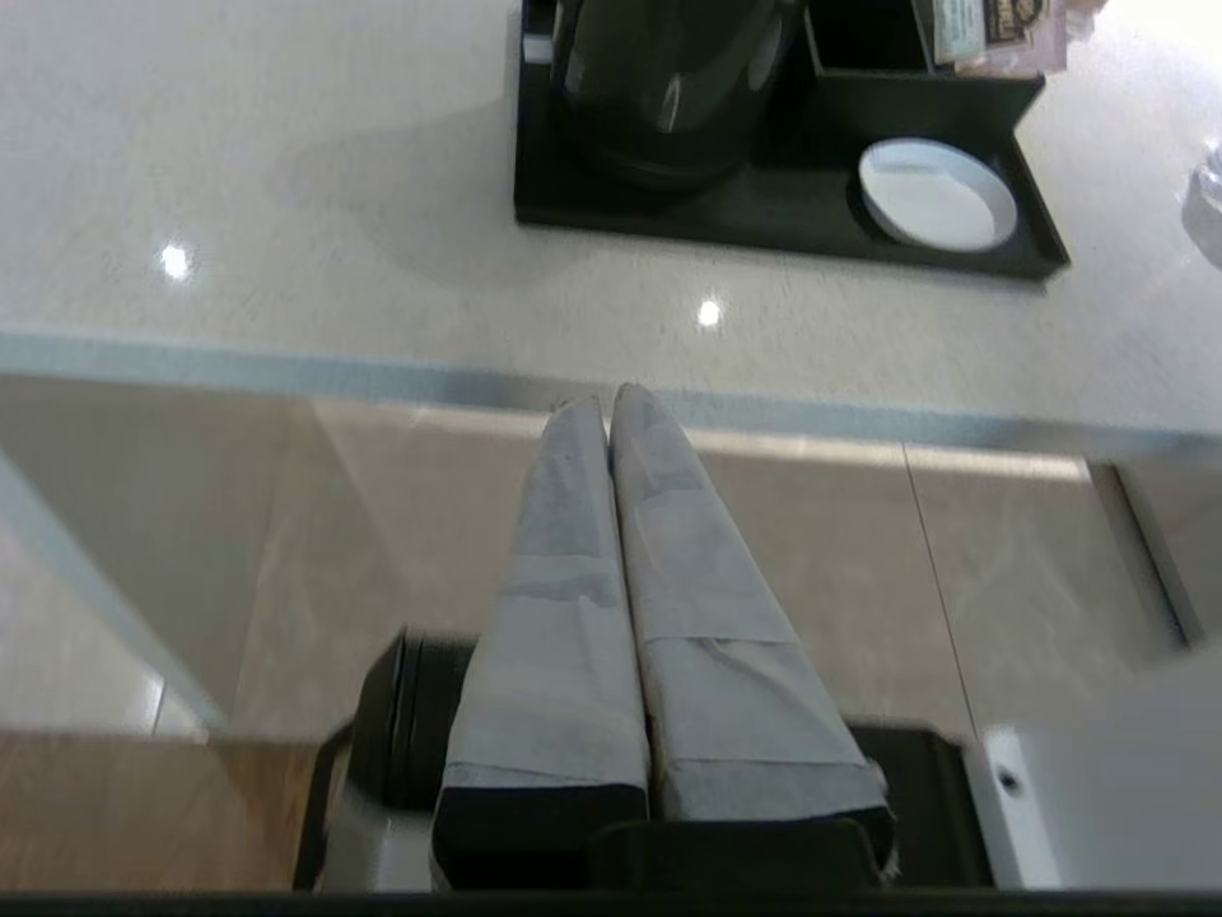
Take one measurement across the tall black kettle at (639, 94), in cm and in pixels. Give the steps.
True size ≈ 12.7 cm
Edges: (553, 94), (769, 94)
Size in the image = 769 − 553 = 216 px
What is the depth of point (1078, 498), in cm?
147.3
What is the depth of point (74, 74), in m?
0.532
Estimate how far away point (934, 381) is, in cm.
48.6
